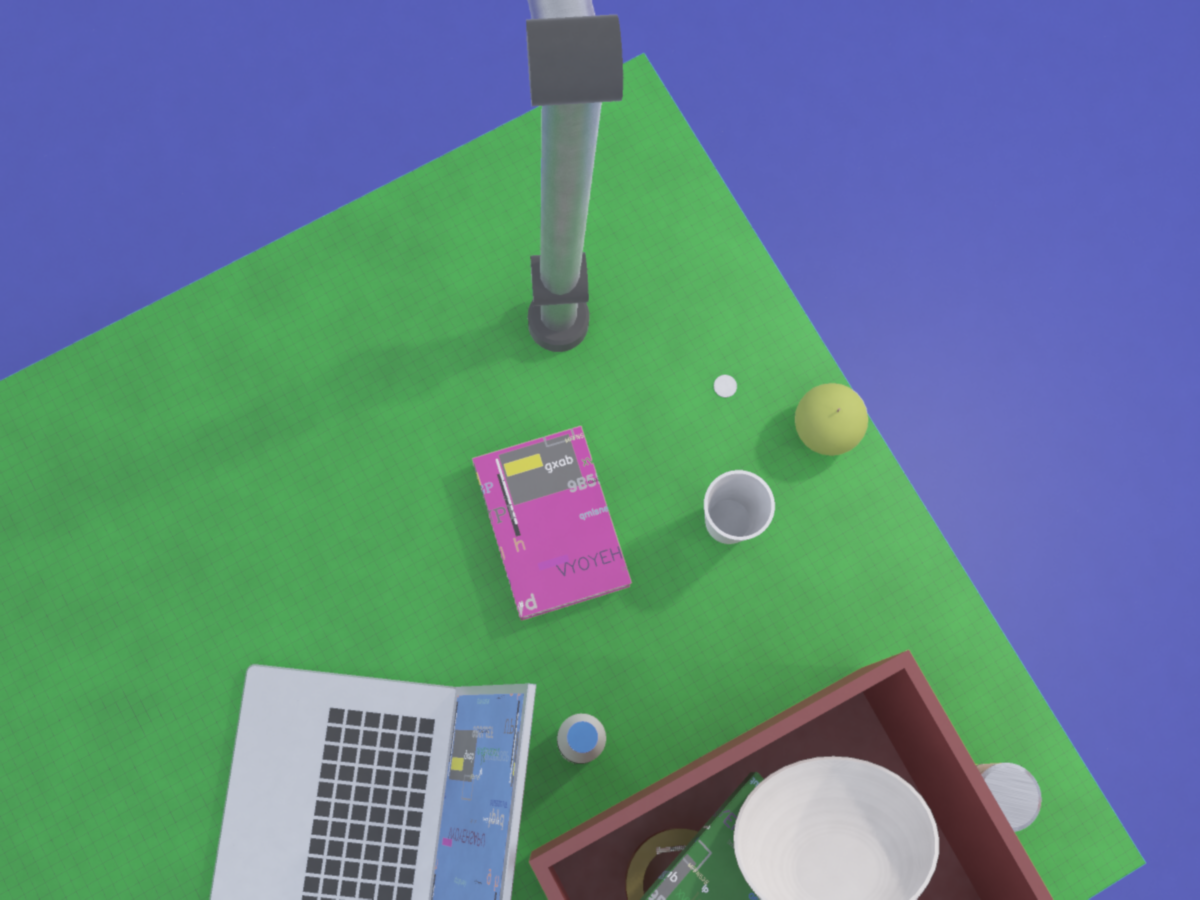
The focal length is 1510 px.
width of the bottle: 0.05 meters
range the bottle at <581, 738> to the bowl at <836, 834>: 0.26 meters
measured distance the coin at <725, 386> to the cup at <738, 507>: 0.14 meters
lens-to-cup distance: 1.65 meters
